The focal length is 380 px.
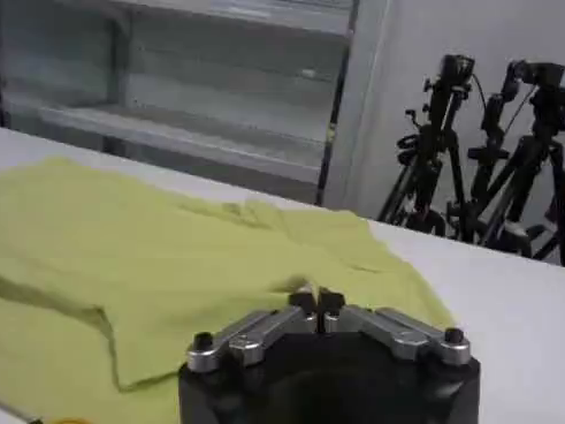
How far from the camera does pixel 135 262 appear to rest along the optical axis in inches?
13.04

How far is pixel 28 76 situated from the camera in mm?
1173

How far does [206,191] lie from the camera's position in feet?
1.71

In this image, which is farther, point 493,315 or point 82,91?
point 82,91

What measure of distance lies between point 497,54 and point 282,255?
129.2cm

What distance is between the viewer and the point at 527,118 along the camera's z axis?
4.089 feet

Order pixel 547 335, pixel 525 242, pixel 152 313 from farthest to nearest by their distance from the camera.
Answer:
pixel 525 242 > pixel 547 335 > pixel 152 313

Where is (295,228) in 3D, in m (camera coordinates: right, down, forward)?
(0.016, 0.020, 0.446)

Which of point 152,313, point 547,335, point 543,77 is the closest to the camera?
point 152,313

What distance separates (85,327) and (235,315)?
3.79 inches

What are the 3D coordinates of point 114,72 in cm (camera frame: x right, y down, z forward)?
(-62.9, -52.5, 148.0)

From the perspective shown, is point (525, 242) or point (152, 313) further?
point (525, 242)

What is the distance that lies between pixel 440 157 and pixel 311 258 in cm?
67.3

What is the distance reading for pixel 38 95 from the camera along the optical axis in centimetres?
121.7

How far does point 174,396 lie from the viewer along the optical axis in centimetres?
20.7

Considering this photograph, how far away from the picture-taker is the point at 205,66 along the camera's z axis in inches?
54.91

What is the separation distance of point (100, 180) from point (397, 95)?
115.4cm

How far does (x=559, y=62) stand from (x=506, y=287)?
4.047 ft

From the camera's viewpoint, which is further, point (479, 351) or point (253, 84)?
point (253, 84)

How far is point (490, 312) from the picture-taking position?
0.33 m

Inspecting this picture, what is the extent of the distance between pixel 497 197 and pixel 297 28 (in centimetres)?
70.2

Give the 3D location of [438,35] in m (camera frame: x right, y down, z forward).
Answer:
(0.547, -0.614, 1.298)

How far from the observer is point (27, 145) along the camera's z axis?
0.60 m
